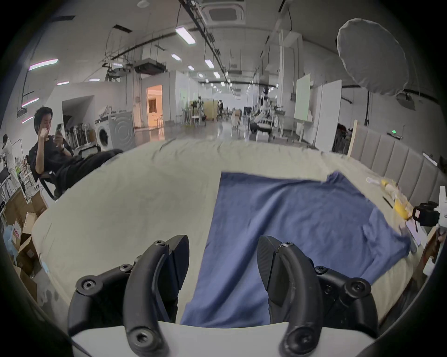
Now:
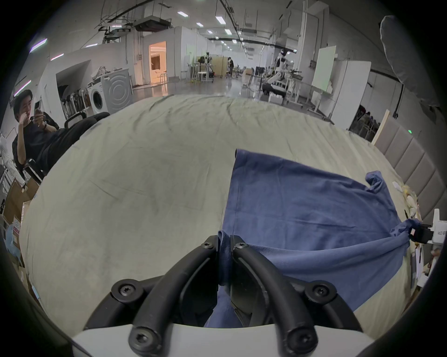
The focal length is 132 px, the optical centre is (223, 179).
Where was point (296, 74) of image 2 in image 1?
[278, 110]
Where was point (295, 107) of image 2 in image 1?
[279, 141]
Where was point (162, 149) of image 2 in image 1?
[177, 174]
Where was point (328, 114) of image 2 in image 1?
[312, 141]
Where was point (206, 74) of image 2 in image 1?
[199, 119]
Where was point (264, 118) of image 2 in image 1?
[245, 153]
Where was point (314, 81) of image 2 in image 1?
[295, 113]
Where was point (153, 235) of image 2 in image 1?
[178, 212]
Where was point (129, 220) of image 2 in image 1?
[162, 207]
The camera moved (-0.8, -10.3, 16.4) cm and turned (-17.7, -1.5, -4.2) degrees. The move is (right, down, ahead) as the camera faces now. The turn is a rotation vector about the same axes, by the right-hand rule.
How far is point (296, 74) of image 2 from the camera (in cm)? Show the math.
In image 1: (278, 110)
Lens distortion: too large to triangulate
Depth by eye ≈ 251.5 cm
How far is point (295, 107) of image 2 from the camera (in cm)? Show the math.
In image 1: (279, 141)
Lens distortion: too large to triangulate
Depth by eye ≈ 272.4 cm
